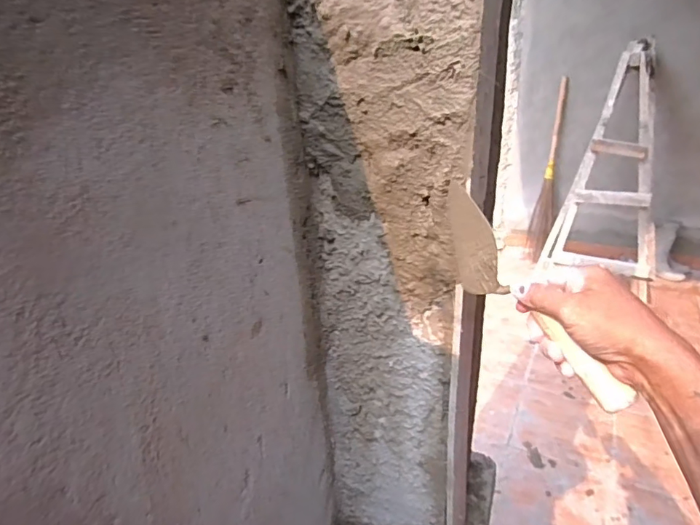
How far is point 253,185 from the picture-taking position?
1.709 feet

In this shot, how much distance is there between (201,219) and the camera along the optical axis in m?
0.440

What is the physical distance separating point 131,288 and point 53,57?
0.165 m

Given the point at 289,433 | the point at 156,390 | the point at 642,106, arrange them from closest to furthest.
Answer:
the point at 156,390, the point at 289,433, the point at 642,106

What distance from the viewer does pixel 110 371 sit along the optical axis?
37.0cm

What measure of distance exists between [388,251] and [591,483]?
172.6 centimetres

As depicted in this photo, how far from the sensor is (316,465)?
78.9 centimetres

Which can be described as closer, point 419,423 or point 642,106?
point 419,423

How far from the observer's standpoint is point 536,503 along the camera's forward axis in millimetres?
1772

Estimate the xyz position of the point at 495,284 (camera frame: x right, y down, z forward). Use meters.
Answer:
(0.141, 0.022, 0.477)

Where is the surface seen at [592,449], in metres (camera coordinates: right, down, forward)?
(0.977, 0.754, 1.976)

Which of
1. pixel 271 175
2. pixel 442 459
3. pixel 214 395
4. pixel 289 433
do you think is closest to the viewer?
pixel 214 395

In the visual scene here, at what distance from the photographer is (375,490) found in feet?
2.827

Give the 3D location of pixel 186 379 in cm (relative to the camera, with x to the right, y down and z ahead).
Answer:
(-15.1, 10.9, 45.3)

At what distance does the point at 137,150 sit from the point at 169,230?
0.224 feet

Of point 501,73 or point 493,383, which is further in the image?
point 493,383

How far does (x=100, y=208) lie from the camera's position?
1.127 feet

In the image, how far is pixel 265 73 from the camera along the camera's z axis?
51.1 centimetres

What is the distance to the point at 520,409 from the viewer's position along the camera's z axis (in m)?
2.167

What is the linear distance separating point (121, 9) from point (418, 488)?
775 millimetres

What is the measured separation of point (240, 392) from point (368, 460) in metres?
0.377

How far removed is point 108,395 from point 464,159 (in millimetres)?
406

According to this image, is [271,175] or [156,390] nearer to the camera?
[156,390]
